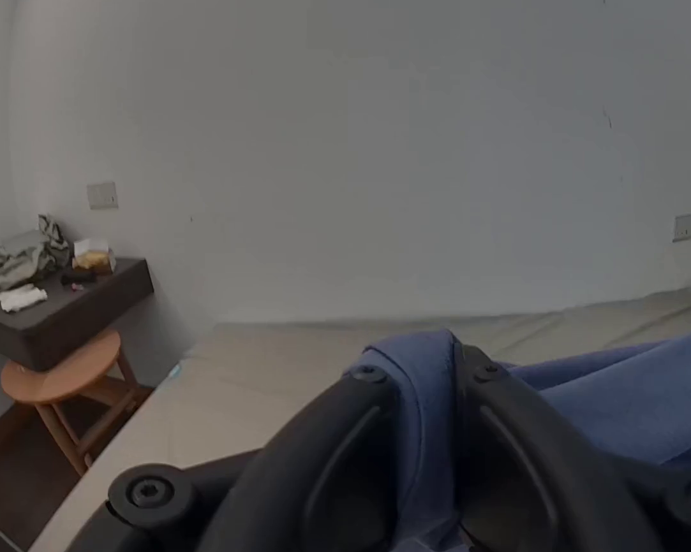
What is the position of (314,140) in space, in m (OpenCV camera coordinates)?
(-0.099, -0.387, 1.009)

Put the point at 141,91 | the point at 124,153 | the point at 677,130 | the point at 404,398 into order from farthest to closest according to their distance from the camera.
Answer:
the point at 124,153 → the point at 141,91 → the point at 677,130 → the point at 404,398

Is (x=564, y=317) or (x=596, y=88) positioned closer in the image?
(x=596, y=88)

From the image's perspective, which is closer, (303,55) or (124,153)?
(303,55)

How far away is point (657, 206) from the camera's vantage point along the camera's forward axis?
0.878m

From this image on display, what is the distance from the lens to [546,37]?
0.760 meters

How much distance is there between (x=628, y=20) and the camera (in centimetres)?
66.6

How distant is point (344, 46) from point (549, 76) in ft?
2.011

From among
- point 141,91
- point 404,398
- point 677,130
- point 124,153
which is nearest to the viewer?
point 404,398

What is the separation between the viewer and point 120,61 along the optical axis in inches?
40.24

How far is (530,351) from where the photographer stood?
0.919 meters

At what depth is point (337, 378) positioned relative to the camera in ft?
3.188

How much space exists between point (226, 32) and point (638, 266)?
1590 millimetres

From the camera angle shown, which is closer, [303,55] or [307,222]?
[303,55]

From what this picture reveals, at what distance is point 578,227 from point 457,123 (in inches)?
20.10

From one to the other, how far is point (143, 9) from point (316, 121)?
0.806 meters

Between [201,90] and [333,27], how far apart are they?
470 mm

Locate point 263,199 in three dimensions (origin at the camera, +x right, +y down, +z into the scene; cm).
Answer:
(-25.9, -22.7, 110.9)

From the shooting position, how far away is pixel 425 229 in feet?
3.443

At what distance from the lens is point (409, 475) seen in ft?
0.304

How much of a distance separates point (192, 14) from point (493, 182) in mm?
1120

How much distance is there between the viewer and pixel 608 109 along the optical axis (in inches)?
31.51

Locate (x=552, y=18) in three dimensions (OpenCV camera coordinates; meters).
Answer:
(0.576, -0.733, 0.732)
